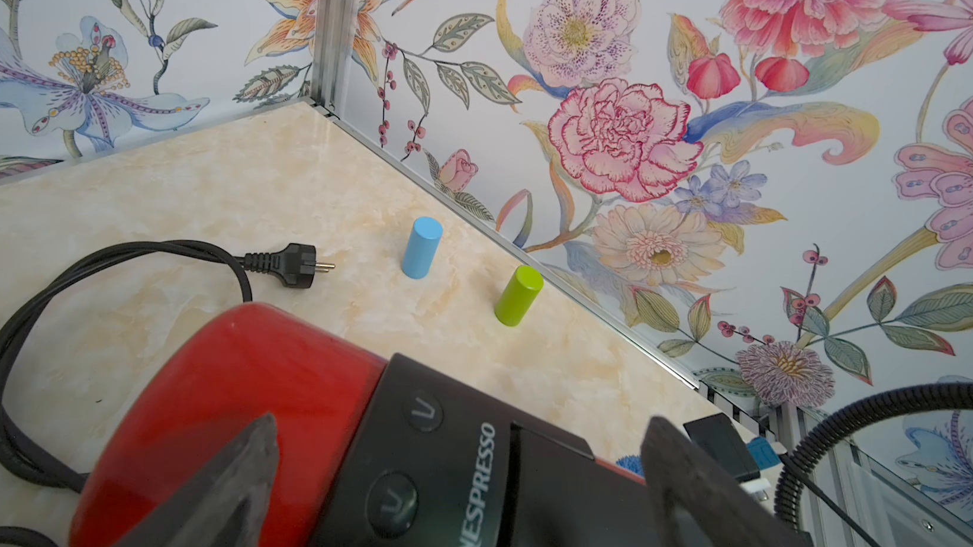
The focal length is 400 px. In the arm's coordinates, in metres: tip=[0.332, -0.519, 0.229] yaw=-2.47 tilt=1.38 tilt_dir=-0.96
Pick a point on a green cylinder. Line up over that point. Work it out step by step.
Green cylinder: pixel (524, 286)
Where the gripper would land: (444, 467)
Gap right in the image: about 0.117 m
Gap up in the image: about 0.218 m
Image right, in the arm's axes = (cos(yaw), sin(yaw)) = (cos(-2.47), sin(-2.47)) = (-0.783, -0.622)
Image up, in the arm's axes = (-sin(yaw), cos(yaw)) = (0.622, -0.783)
Move = gap right * image right + gap up * image up = 0.117 * (-0.783, -0.622) + 0.218 * (0.622, -0.783) = (0.044, -0.243) m
Goal = tip + move = (0.332, -0.519) + (0.044, -0.243) = (0.376, -0.762) m
Distance to move = sqrt(0.044^2 + (-0.243)^2) = 0.247 m
Lined up to begin with (within 0.02 m)? 0.247 >= 0.02, so no
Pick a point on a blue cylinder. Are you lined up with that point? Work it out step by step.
Blue cylinder: pixel (425, 236)
Where the gripper would land: (444, 467)
Gap right in the image: about 0.016 m (as if seen from straight overhead; perspective puts the point's pixel left of the landing spot)
Gap up in the image: about 0.244 m
Image right, in the arm's axes = (cos(yaw), sin(yaw)) = (cos(-2.47), sin(-2.47)) = (-0.783, -0.622)
Image up, in the arm's axes = (-sin(yaw), cos(yaw)) = (0.622, -0.783)
Move = gap right * image right + gap up * image up = 0.016 * (-0.783, -0.622) + 0.244 * (0.622, -0.783) = (0.139, -0.201) m
Goal = tip + move = (0.332, -0.519) + (0.139, -0.201) = (0.471, -0.720) m
Distance to move = sqrt(0.139^2 + (-0.201)^2) = 0.244 m
Lined up (within 0.02 m)? 0.244 >= 0.02, so no
